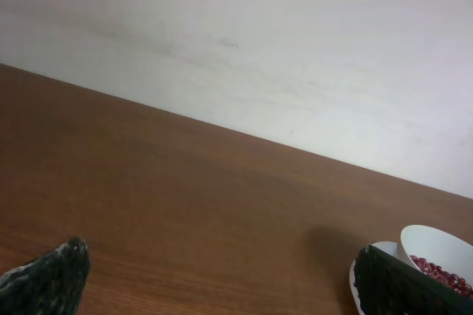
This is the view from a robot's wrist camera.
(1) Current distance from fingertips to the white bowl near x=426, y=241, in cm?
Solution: approx. 33.5 centimetres
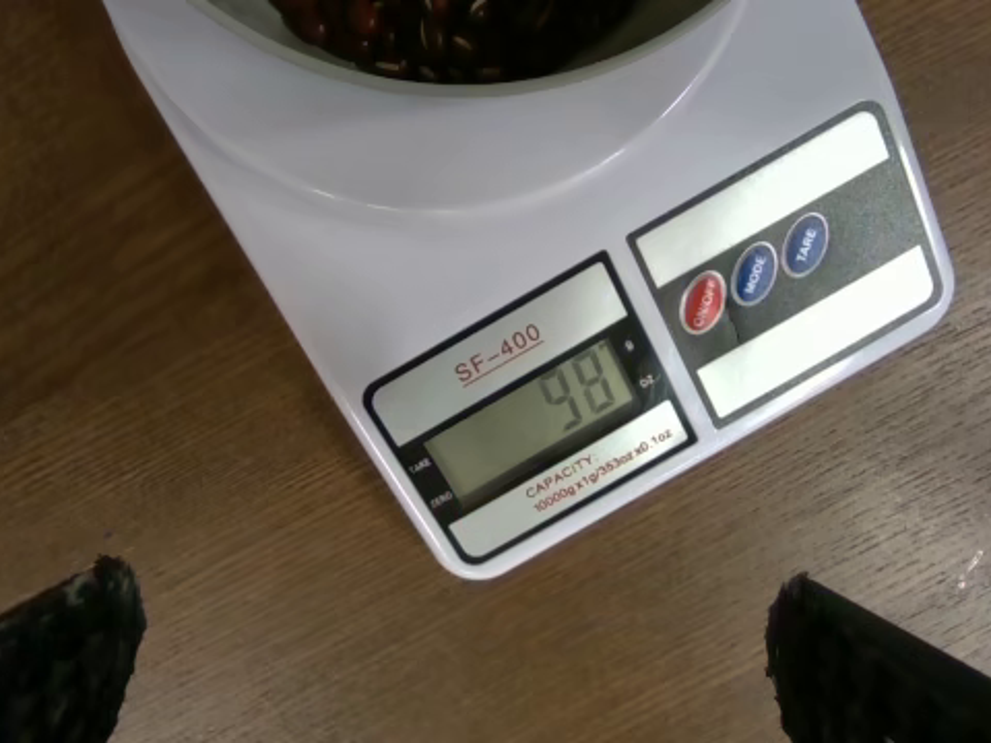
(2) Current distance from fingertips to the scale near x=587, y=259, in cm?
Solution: approx. 9.3 centimetres
